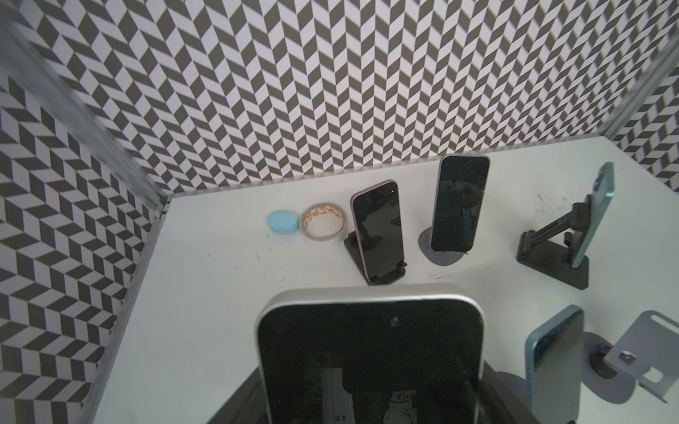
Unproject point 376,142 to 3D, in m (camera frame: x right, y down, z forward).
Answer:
(0.030, -0.198, 0.574)

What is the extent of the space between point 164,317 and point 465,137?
717 mm

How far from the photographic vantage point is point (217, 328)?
0.371 meters

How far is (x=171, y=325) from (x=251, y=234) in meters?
0.184

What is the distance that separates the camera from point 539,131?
24.96 inches

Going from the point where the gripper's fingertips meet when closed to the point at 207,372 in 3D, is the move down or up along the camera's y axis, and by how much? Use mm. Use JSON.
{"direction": "down", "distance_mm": 139}

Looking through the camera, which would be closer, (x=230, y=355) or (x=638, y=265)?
(x=230, y=355)

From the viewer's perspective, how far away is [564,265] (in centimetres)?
42.6

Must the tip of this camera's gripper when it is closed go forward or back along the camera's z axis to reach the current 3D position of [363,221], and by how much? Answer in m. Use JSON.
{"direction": "forward", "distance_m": 0.240}

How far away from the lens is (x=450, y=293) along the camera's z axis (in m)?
0.080

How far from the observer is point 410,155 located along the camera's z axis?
619 mm

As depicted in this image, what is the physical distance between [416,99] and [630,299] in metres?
0.515

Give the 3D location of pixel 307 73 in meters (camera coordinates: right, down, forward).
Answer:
(-0.104, -0.271, 0.436)

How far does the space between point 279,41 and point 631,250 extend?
73.4 cm

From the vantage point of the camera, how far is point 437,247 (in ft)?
1.345

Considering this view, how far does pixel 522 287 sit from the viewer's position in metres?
0.414

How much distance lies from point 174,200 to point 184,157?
96 millimetres

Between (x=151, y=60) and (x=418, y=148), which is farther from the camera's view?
(x=418, y=148)

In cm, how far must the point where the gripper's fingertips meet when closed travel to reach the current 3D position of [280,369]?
3.1

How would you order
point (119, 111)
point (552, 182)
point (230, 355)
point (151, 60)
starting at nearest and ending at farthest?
1. point (230, 355)
2. point (151, 60)
3. point (119, 111)
4. point (552, 182)

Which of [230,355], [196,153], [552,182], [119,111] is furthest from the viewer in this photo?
[552,182]

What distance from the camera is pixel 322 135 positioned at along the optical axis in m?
0.533

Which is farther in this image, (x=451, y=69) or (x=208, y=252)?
(x=451, y=69)

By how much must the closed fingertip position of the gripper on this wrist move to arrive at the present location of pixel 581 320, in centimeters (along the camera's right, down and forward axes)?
(20.5, 2.8, 13.1)

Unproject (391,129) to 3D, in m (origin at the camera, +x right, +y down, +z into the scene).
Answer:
(0.064, -0.221, 0.558)

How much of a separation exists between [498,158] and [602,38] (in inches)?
10.62

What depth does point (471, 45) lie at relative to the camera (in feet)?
1.491
